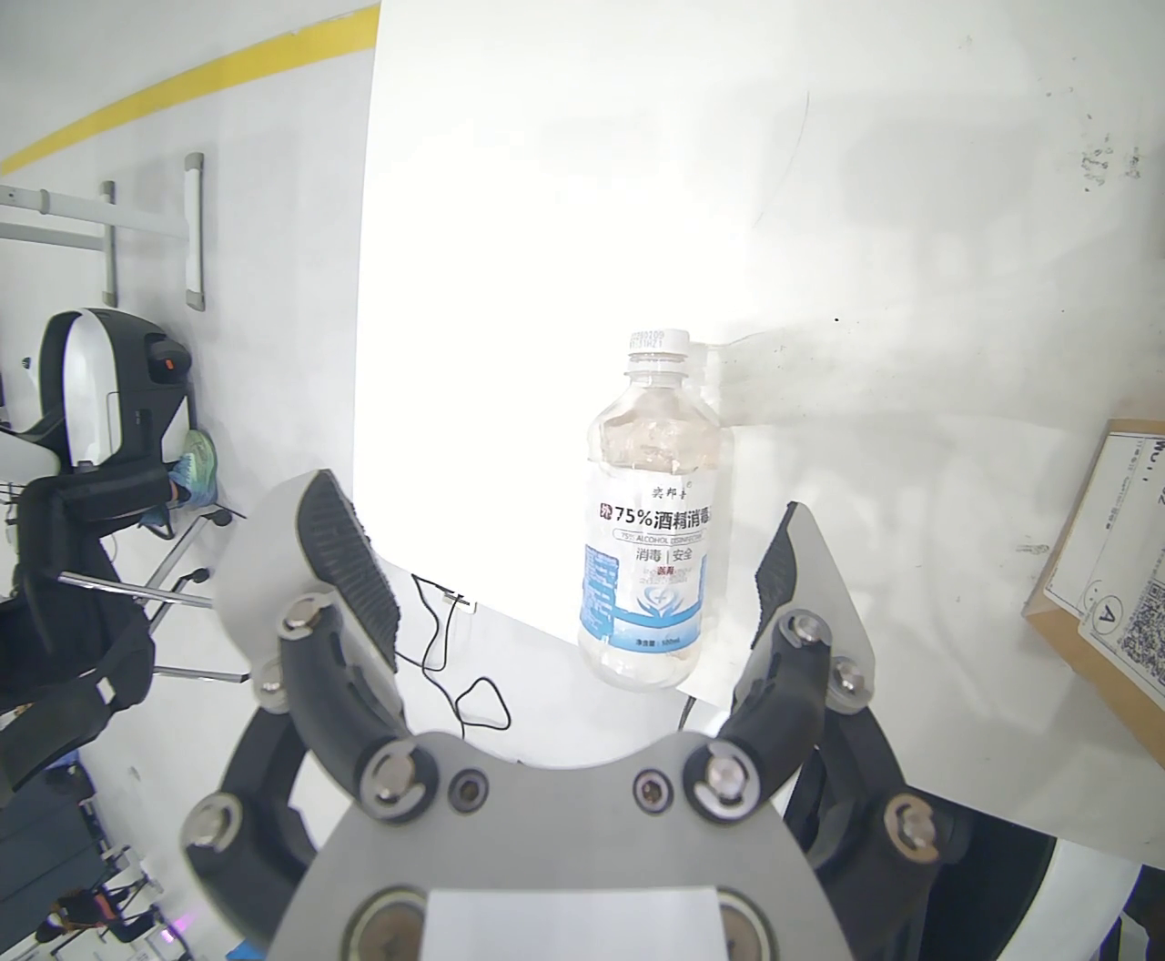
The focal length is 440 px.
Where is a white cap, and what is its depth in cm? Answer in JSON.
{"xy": [644, 341], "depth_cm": 19.8}
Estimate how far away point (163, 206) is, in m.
1.382
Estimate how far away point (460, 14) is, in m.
0.248
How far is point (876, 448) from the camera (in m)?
0.207
